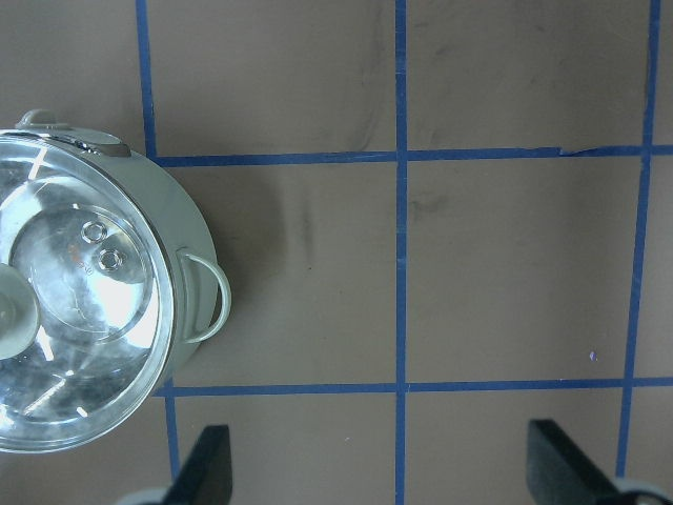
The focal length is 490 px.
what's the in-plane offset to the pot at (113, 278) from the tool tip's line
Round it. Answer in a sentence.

Aiming the tool tip at the pot without moving forward requires 21 centimetres left and 1 centimetre up.

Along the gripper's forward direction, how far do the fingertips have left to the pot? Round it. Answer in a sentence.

Along the gripper's pointing direction, the pot lies ahead of the fingertips by 28 centimetres.

